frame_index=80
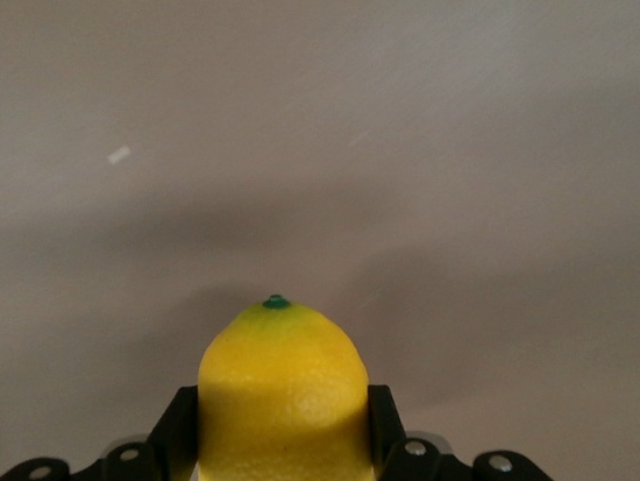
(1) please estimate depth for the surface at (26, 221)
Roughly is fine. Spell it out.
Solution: Twenty-three centimetres.
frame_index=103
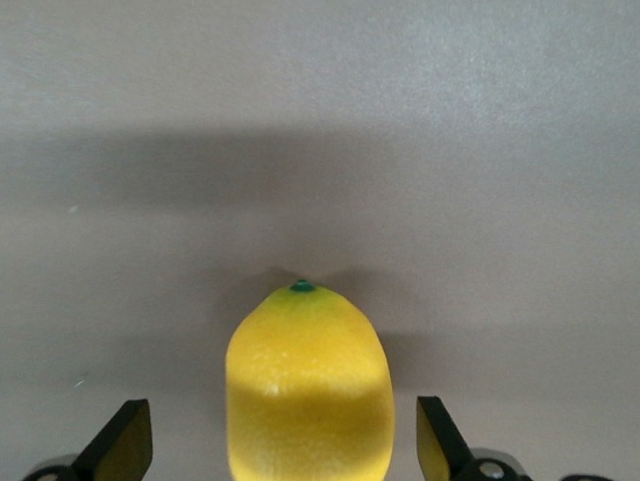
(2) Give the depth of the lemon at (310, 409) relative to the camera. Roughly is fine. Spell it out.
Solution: Fourteen centimetres.
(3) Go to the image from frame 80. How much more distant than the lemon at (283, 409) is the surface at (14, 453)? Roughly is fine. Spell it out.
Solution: Fourteen centimetres.
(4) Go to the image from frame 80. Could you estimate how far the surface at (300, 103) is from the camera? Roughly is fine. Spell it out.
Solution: Twenty-two centimetres.
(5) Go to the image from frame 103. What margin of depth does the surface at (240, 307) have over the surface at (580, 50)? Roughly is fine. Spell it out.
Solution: Four centimetres.
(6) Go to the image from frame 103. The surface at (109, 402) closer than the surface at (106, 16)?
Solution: No.
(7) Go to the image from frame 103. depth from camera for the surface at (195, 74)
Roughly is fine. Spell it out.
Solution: Seventeen centimetres.
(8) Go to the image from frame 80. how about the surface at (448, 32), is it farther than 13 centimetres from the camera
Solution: Yes.
